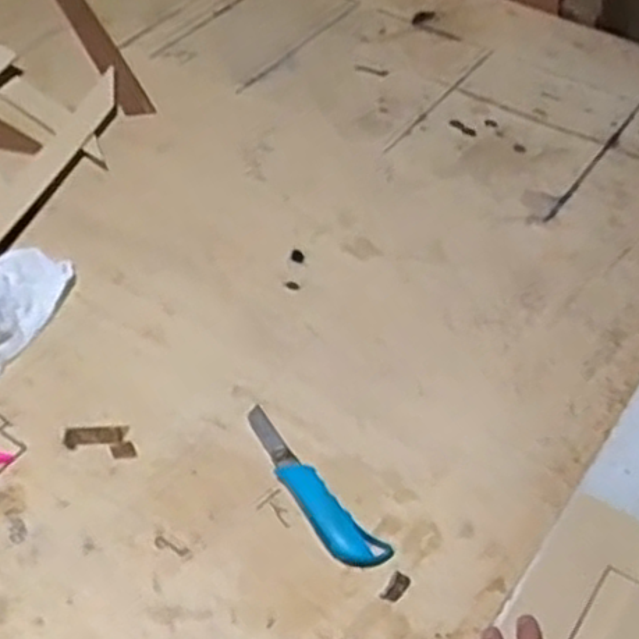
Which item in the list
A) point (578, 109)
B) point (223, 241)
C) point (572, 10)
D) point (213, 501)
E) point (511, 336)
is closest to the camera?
point (213, 501)

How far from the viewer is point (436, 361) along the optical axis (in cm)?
97.0

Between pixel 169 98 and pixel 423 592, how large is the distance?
2.589 ft

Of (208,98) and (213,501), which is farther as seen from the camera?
(208,98)

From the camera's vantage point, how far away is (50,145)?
4.001ft

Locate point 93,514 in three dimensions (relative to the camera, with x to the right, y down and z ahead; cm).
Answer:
(-20.2, 17.6, 85.2)

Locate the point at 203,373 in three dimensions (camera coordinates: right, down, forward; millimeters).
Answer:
(-117, 57, 968)

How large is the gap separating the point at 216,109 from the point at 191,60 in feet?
0.424

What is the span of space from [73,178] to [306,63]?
1.195ft

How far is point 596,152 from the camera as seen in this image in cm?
121.0

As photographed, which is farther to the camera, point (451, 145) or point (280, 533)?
point (451, 145)

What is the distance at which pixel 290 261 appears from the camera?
1080 millimetres

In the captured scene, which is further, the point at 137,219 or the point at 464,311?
the point at 137,219

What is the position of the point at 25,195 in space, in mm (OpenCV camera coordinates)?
(-344, -144, 1148)

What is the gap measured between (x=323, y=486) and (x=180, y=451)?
148 millimetres

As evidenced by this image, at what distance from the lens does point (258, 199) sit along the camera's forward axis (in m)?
1.174

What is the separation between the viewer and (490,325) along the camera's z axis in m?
1.001

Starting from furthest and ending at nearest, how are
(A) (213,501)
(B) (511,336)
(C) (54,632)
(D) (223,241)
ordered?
(D) (223,241), (B) (511,336), (A) (213,501), (C) (54,632)

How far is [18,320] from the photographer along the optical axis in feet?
3.330

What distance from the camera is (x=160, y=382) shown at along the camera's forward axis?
0.960 meters

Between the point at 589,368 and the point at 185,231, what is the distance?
19.76 inches

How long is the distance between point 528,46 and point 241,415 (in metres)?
0.822

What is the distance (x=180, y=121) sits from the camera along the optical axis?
4.120 feet
